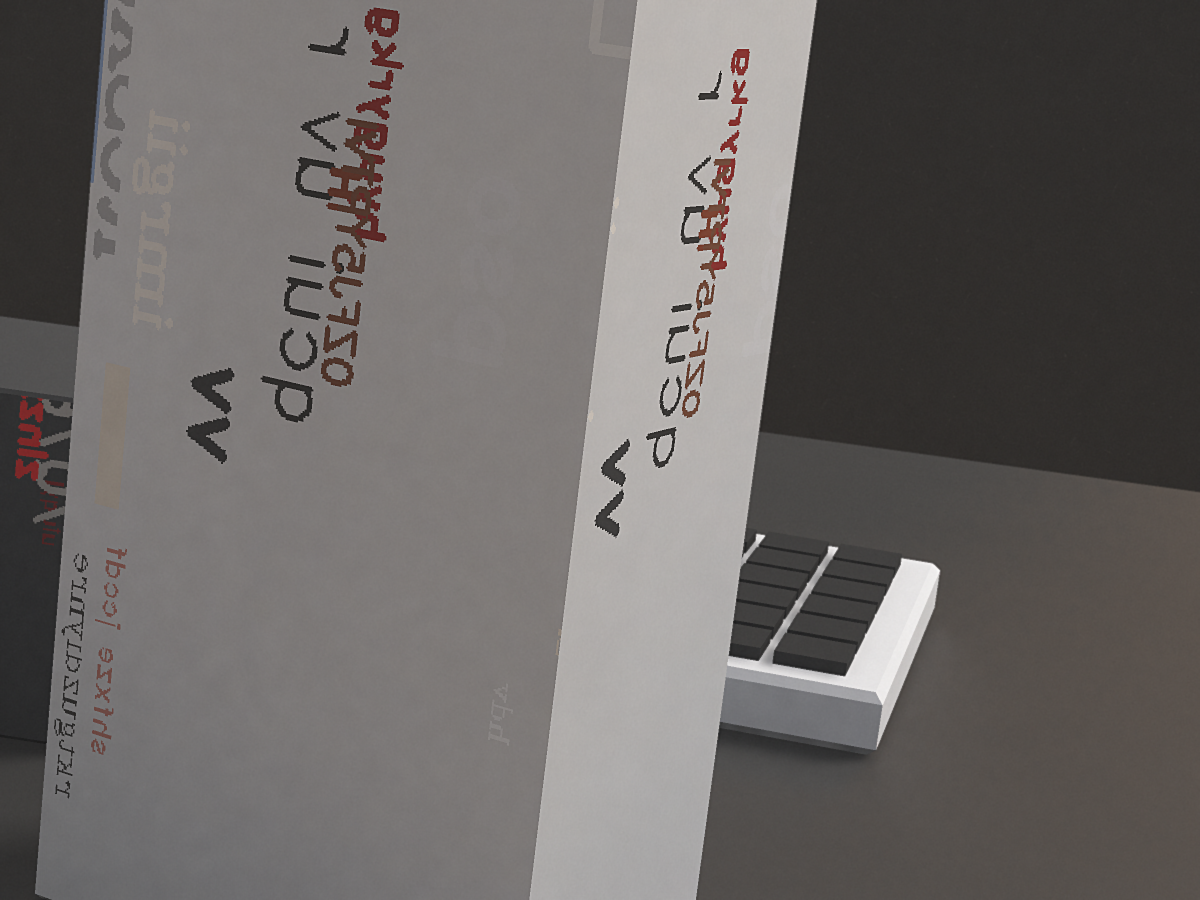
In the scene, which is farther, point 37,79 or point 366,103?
point 37,79

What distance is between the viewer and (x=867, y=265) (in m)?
1.121

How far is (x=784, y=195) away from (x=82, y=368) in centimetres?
11.3

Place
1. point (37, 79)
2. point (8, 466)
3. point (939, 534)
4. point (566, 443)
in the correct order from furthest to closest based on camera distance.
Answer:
point (37, 79) → point (939, 534) → point (8, 466) → point (566, 443)

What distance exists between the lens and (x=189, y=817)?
39.7cm

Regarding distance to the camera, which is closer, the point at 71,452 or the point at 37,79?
the point at 71,452

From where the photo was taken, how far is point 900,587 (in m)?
0.630

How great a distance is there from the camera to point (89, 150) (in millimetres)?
1150

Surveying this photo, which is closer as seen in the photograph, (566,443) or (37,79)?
(566,443)

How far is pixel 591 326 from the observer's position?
1.153 feet

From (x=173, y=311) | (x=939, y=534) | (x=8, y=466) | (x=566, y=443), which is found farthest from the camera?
(x=939, y=534)

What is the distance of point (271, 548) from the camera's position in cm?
38.3

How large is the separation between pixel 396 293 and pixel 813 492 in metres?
0.441

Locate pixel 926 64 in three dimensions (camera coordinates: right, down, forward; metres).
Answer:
(0.141, -0.167, 1.102)

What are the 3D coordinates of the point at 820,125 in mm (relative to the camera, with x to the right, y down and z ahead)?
(96, -142, 1112)

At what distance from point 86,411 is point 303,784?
0.222 ft

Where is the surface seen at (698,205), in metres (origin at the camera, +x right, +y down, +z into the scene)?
(0.014, -0.036, 0.371)

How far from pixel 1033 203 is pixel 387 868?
0.780 metres

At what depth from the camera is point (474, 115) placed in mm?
356

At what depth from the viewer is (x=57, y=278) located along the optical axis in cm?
116.3

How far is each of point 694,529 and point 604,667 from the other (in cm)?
3.0

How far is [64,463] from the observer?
0.475m

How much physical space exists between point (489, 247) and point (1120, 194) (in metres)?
0.788
